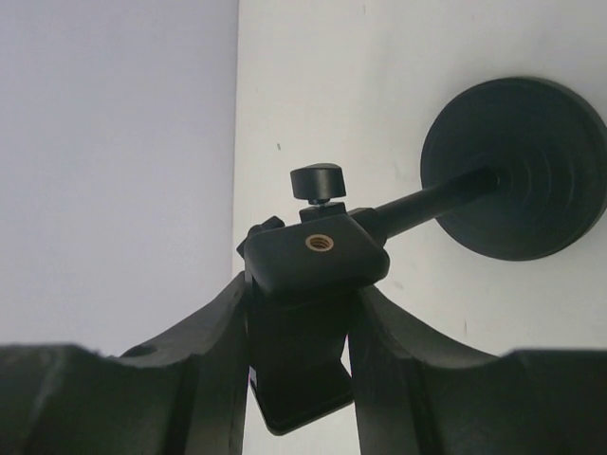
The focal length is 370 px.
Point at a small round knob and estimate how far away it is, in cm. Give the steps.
Position in the image: (318, 181)
Endpoints: (292, 188), (343, 180)
Size in the image = √((343 − 292)² + (188 − 180)²) = 52 px
Actual size ≈ 2.2 cm
Distance from the camera = focal length × actual size ÷ size in the image = 370 × 2.2 ÷ 52 = 15.7 cm
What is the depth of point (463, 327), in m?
0.299
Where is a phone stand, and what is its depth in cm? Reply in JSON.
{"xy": [417, 205], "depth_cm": 18.0}
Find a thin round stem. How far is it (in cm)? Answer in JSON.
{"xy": [455, 190], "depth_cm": 19.9}
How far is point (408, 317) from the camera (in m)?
0.094
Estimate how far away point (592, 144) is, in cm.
18.2
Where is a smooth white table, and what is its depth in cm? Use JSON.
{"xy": [313, 77], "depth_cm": 34.9}
